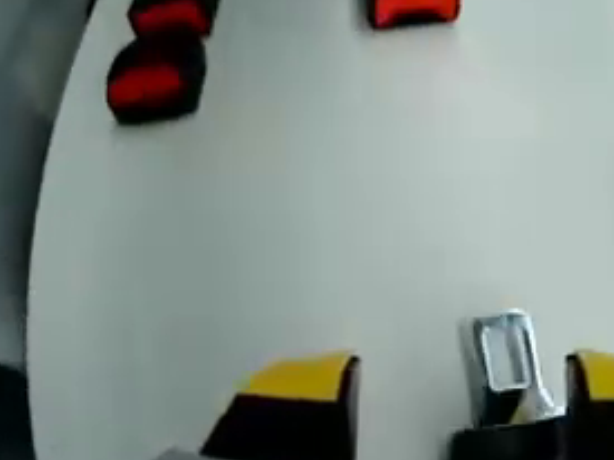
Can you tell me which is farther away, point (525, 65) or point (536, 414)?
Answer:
point (525, 65)
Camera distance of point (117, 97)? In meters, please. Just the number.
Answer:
0.225
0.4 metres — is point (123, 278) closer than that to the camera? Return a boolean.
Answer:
True
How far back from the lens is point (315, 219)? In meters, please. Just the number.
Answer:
0.202
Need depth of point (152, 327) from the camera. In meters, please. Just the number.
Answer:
0.199
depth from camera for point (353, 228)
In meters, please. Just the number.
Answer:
0.197
